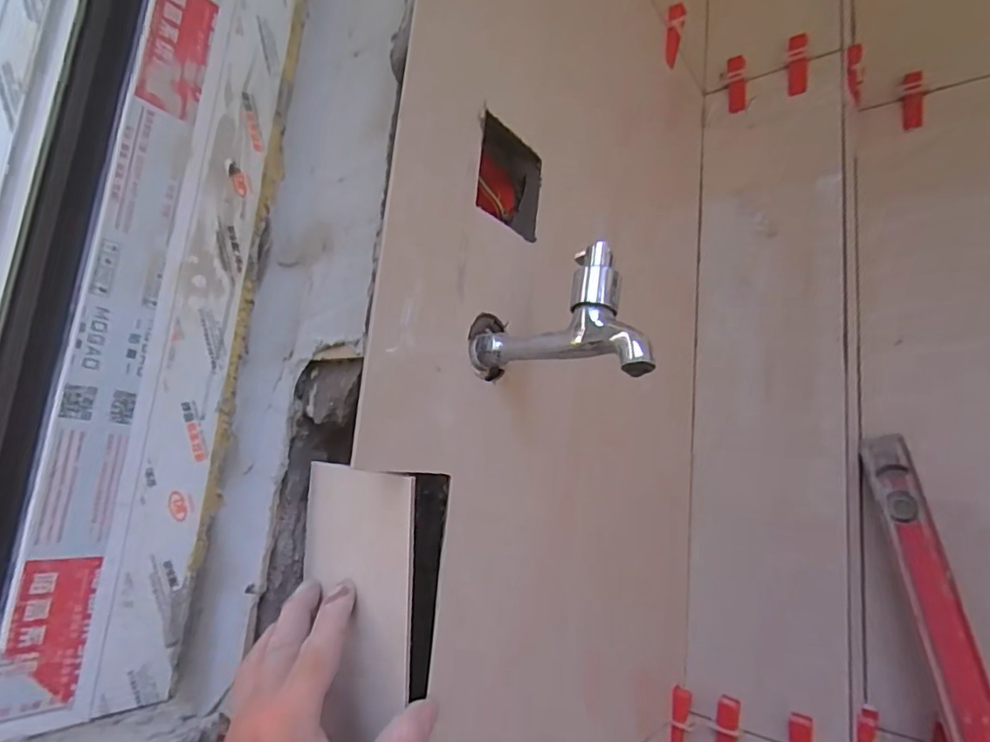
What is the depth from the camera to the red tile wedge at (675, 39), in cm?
67.2
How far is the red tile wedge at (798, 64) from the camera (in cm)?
69.3
